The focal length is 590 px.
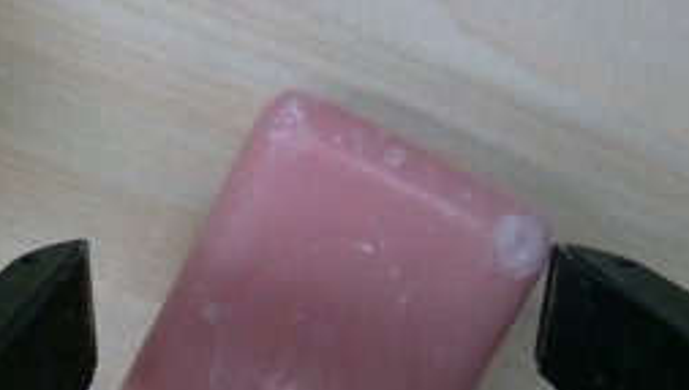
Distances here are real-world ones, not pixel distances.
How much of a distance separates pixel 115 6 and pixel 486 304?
9.3cm

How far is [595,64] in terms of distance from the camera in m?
0.124

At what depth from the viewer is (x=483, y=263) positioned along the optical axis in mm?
93

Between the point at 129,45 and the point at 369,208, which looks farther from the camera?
the point at 129,45

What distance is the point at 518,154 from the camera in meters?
0.124

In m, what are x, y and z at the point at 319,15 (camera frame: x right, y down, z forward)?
(-0.005, -0.036, 0.123)

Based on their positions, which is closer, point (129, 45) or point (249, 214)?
point (249, 214)

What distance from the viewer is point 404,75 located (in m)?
0.123

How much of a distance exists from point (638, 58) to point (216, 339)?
96mm

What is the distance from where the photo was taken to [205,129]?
12.2 centimetres

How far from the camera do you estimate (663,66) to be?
0.125m

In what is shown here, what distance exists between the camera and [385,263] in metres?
0.093

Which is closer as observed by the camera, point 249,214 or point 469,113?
point 249,214

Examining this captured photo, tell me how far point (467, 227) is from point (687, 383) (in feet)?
0.113

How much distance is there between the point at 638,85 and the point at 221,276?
0.089 metres

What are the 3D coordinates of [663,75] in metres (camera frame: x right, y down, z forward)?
(0.060, -0.023, 0.125)

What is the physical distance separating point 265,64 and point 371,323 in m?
0.059

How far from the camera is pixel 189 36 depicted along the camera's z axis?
122 millimetres

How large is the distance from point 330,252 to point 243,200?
0.016 m

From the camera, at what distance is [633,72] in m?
0.124

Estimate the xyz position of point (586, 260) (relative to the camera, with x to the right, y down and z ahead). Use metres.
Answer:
(0.034, 0.009, 0.088)
